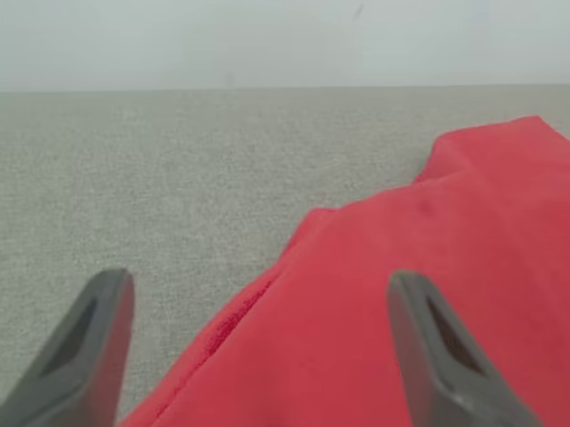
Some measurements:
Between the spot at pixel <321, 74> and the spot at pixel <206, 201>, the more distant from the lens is the spot at pixel <321, 74>.
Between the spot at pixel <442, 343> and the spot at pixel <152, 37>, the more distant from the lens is the spot at pixel <152, 37>.
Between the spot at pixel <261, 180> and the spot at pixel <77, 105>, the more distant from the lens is the spot at pixel <77, 105>.
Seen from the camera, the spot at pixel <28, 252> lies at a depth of 26.8 centimetres.
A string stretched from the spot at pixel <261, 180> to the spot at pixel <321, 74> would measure 34.2 centimetres.
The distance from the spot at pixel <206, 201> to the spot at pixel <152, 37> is 33.0 centimetres.
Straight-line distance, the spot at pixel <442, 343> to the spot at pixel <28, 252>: 22.2 centimetres.
